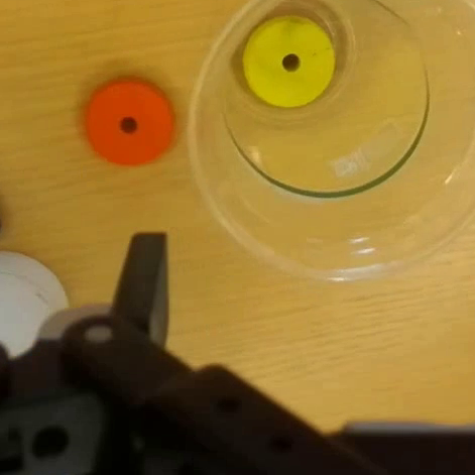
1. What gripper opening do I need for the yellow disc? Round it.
Approx. 4 centimeters
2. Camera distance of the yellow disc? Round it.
Approx. 30 centimeters
